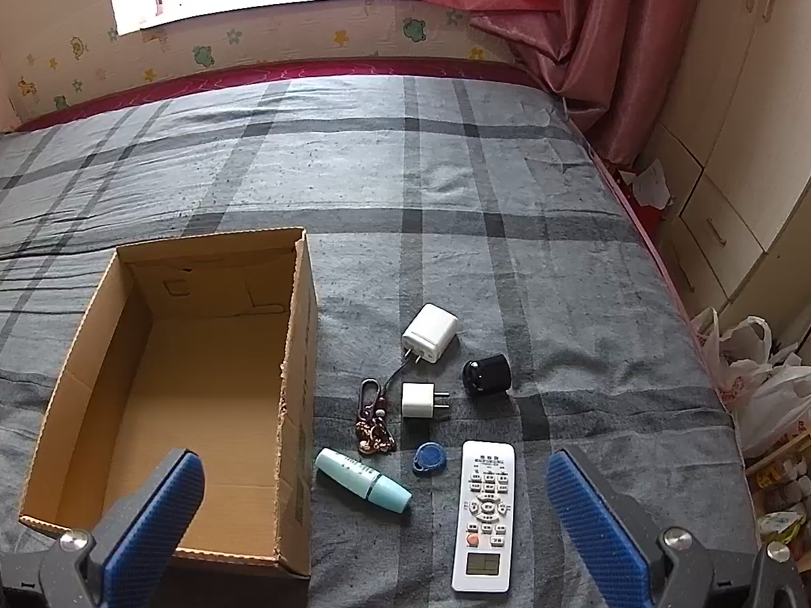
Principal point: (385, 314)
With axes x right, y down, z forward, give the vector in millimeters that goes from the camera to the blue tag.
[43, 115, 362]

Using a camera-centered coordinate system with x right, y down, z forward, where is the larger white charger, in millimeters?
[53, 2, 429]

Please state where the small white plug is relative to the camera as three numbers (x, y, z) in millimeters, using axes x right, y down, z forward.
[42, 64, 381]

